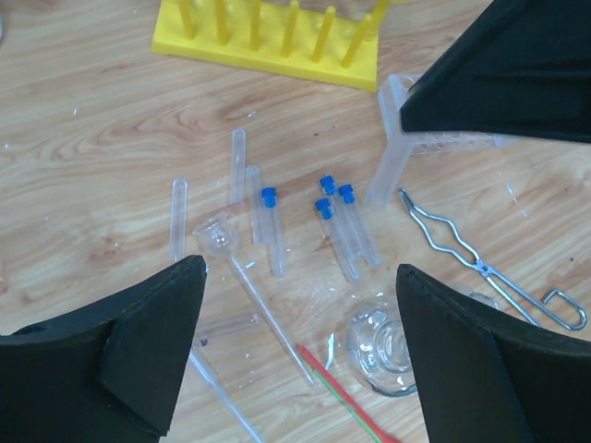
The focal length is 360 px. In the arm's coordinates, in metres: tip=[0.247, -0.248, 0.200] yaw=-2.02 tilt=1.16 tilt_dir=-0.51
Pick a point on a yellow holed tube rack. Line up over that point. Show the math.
Yellow holed tube rack: pixel (290, 41)
Going straight down, the gripper lands at: (269, 301)
Gap right in the image: about 0.004 m
Gap up in the image: about 0.246 m
Image right, in the arm's axes = (cos(yaw), sin(yaw)) = (cos(-2.02), sin(-2.02)) = (-0.434, -0.901)
Image up, in the arm's axes = (-sin(yaw), cos(yaw)) = (0.901, -0.434)
Move = gap right * image right + gap up * image up = 0.004 * (-0.434, -0.901) + 0.246 * (0.901, -0.434) = (0.220, -0.110) m
Goal = tip + move = (0.247, -0.248) + (0.220, -0.110) = (0.467, -0.358) m
Distance to move = sqrt(0.220^2 + (-0.110)^2) = 0.246 m
Already lined up (within 0.02 m)? 0.246 >= 0.02, so no
